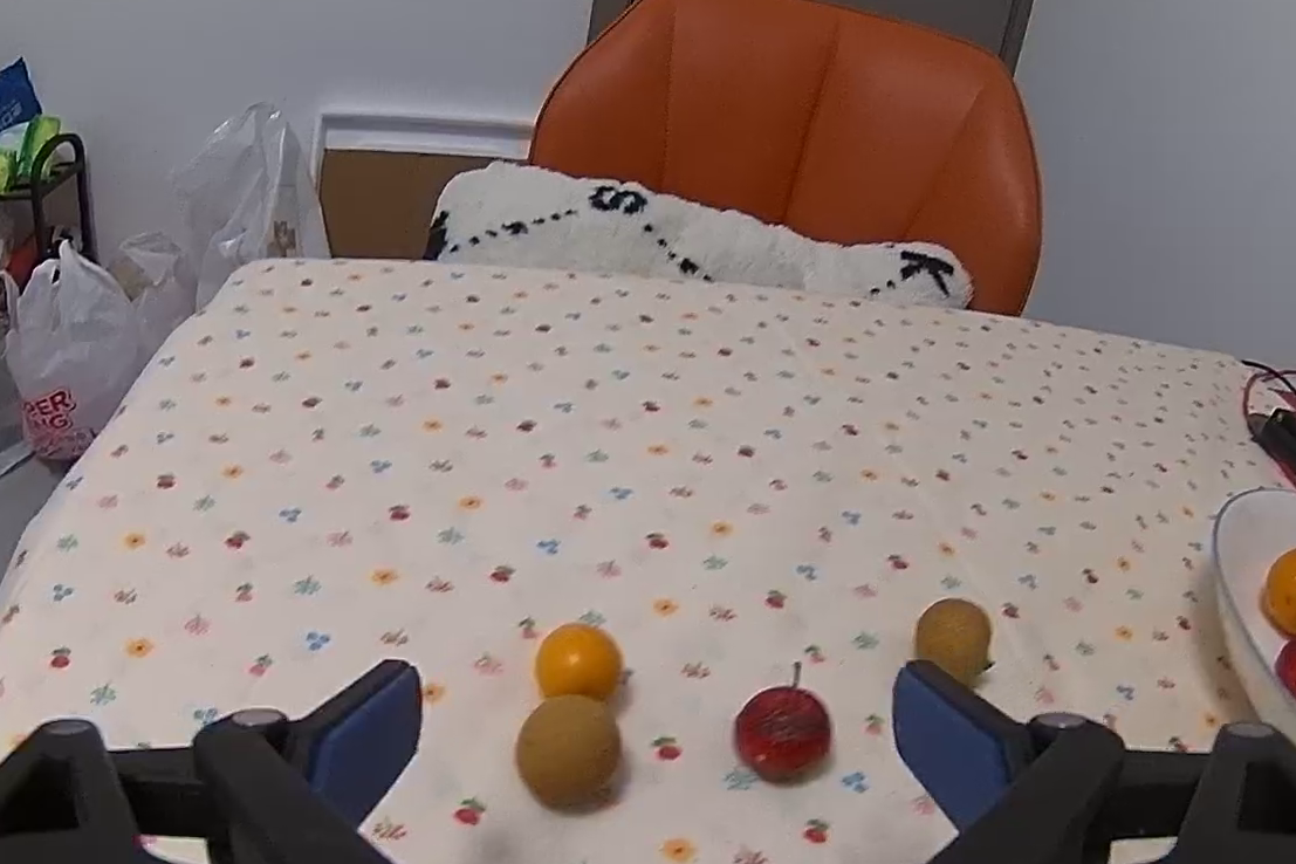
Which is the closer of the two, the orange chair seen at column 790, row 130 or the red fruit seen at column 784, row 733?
red fruit

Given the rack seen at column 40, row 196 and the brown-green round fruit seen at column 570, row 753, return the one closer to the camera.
brown-green round fruit

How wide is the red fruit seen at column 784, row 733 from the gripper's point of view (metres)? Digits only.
0.027

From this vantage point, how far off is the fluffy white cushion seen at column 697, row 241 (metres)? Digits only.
0.726

